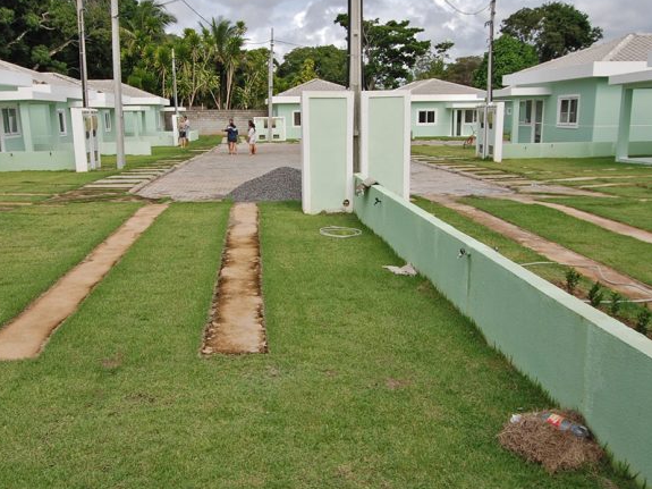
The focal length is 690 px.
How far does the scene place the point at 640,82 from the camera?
19648 millimetres

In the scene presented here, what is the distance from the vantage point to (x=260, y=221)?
11.2m

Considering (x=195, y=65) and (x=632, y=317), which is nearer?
(x=632, y=317)

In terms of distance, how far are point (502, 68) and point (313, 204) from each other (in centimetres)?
4553

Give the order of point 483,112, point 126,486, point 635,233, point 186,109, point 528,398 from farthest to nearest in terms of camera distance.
point 186,109, point 483,112, point 635,233, point 528,398, point 126,486

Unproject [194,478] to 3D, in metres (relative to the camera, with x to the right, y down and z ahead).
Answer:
(-0.64, 1.15, 3.40)

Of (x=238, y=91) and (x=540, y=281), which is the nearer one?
(x=540, y=281)

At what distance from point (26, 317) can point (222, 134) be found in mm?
45822

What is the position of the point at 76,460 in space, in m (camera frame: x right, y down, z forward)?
(-1.29, 1.11, 3.59)

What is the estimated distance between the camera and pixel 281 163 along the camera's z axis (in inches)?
935

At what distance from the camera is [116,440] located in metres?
3.80

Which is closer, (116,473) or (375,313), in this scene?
(116,473)

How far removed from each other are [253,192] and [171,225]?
14.5 ft

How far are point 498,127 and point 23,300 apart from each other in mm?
18830

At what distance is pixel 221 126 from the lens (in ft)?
171

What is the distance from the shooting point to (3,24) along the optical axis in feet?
137

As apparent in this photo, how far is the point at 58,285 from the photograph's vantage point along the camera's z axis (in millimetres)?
7235

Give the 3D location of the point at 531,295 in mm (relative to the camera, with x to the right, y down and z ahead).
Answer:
(1305, 324, 4386)

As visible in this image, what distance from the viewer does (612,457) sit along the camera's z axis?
3380 millimetres

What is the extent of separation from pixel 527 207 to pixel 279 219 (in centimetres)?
444

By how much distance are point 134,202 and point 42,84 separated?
16.3 meters

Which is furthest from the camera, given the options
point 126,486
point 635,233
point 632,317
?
point 635,233

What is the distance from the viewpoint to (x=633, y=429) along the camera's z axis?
126 inches
